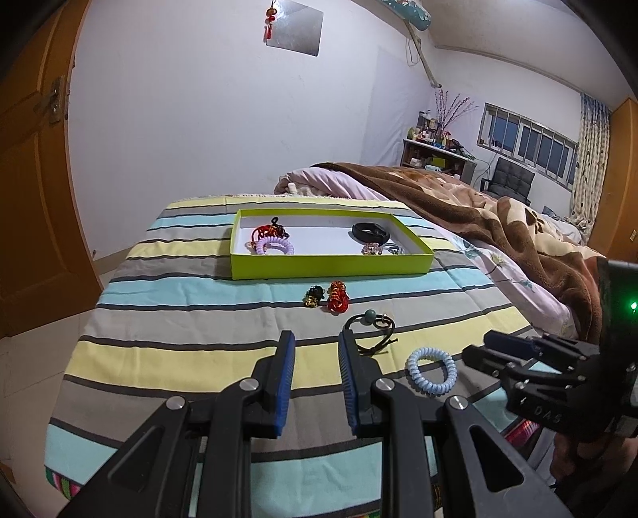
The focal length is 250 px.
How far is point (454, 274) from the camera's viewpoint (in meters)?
0.349

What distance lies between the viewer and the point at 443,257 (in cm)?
38.6

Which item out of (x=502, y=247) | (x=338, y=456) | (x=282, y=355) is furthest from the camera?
(x=502, y=247)

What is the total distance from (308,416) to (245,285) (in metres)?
0.165

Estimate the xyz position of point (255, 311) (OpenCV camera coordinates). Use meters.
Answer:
(-0.061, 0.038, 0.245)

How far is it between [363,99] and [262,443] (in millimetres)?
2130

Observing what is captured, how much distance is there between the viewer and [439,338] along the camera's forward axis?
239 millimetres

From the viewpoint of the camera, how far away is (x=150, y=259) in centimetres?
29.2

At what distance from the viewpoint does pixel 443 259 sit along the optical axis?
0.379 metres

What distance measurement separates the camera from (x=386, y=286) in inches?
12.09

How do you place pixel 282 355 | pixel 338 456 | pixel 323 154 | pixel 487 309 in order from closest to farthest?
1. pixel 282 355
2. pixel 338 456
3. pixel 487 309
4. pixel 323 154

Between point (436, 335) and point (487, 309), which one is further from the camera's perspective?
point (487, 309)

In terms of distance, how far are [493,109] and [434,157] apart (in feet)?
3.224

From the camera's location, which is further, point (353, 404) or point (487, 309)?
point (487, 309)

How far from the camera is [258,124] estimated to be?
121.6cm

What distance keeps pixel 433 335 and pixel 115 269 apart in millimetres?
1460

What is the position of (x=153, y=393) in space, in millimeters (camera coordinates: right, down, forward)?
(-130, 95, 148)

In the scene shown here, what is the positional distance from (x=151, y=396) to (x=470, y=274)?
0.457 meters

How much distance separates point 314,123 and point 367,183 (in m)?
0.993

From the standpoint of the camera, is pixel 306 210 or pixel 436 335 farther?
pixel 306 210

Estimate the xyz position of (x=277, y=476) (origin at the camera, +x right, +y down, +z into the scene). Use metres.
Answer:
(-0.024, 0.131, 0.117)

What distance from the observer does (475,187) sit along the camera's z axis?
207.4cm

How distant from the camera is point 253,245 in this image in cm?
33.7
